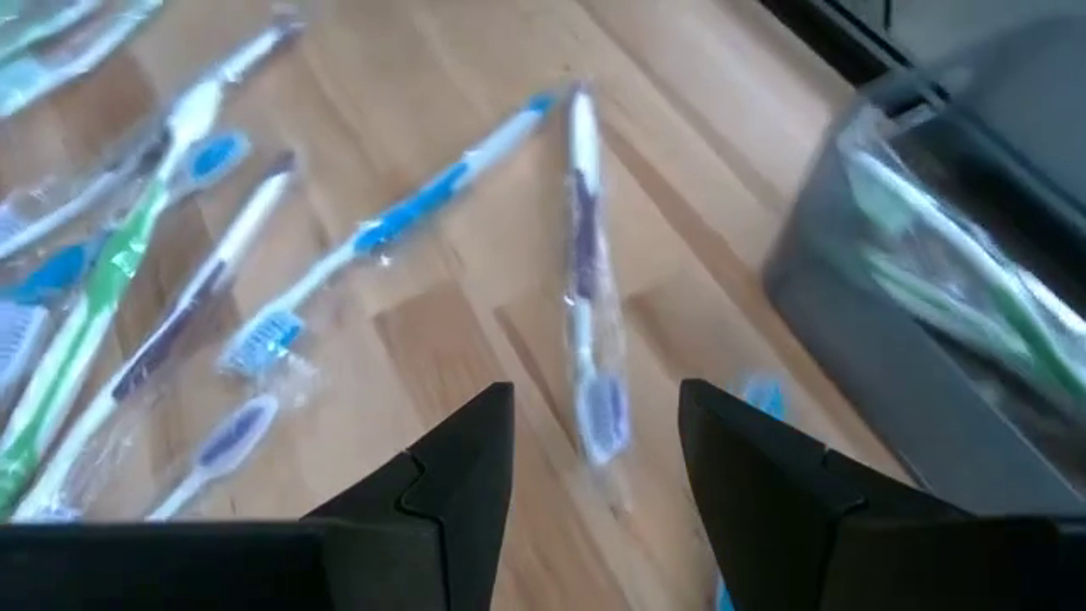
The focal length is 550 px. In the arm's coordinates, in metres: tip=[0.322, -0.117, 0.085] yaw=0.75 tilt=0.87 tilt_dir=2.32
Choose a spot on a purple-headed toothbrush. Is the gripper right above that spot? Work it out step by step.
Purple-headed toothbrush: at (587, 323)
Where the gripper would land: (585, 488)
Error right in the picture ~ 0.003 m
Error up in the picture ~ 0.062 m
Picture right, in the arm's axes = (cos(yaw), sin(yaw)) = (cos(0.75), sin(0.75)) = (0.732, 0.682)
Picture up, in the arm's axes = (-sin(yaw), cos(yaw)) = (-0.682, 0.732)
Move = error right * picture right + error up * picture up = 0.003 * (0.732, 0.682) + 0.062 * (-0.682, 0.732) = (-0.040, 0.047) m
New position = tip + move = (0.322, -0.117) + (-0.040, 0.047) = (0.282, -0.070) m
Distance to move = sqrt((-0.040)**2 + 0.047**2) = 0.062 m
Lined up (within 0.02 m)? 0.062 >= 0.02, so no
